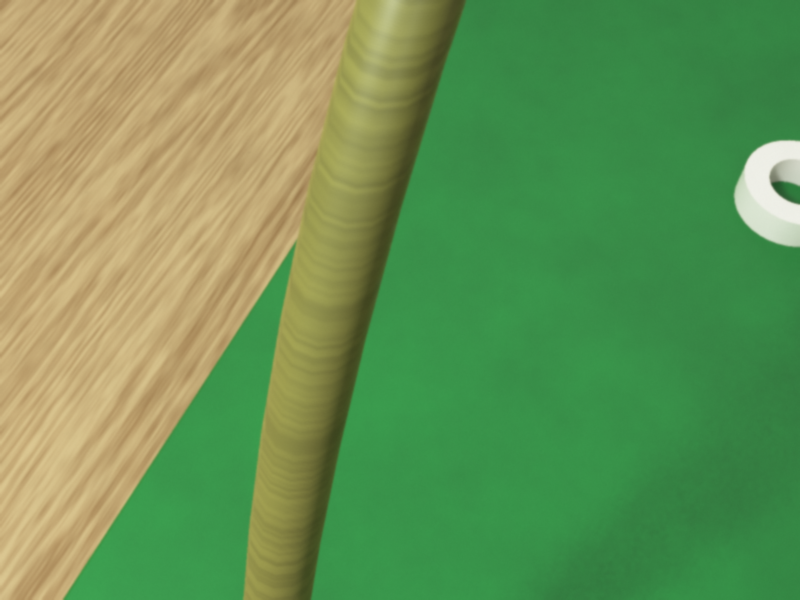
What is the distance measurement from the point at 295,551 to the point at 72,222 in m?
1.28

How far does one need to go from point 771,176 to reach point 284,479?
483 millimetres

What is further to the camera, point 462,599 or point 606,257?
point 606,257

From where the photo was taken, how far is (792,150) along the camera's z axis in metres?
0.60

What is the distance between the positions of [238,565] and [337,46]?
1.22 meters

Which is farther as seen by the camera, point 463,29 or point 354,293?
point 463,29

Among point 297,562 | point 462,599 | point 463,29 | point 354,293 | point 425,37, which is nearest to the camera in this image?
point 425,37

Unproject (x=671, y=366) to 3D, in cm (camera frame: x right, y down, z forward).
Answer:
(13.4, 3.3, 54.9)

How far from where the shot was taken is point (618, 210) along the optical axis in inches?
23.69

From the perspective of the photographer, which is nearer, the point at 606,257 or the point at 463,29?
the point at 606,257

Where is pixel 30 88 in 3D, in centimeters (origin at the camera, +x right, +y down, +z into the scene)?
(-51.3, -29.4, 154.1)

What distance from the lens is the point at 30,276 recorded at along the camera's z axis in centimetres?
137.1

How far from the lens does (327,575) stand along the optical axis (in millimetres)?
485

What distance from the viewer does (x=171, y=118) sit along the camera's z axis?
152.0cm

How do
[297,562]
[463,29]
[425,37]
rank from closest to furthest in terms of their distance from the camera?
[425,37] < [297,562] < [463,29]

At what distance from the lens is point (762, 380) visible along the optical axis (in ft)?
1.79

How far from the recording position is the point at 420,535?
0.50 m

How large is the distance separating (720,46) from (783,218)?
5.77 inches

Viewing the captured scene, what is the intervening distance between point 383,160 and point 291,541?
8.4 centimetres

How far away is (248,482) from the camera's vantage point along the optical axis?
0.51 m

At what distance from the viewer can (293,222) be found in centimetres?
143.1

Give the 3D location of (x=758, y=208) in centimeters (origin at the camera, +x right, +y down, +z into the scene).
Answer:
(18.9, -4.8, 58.5)

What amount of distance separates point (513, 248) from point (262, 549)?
392 mm
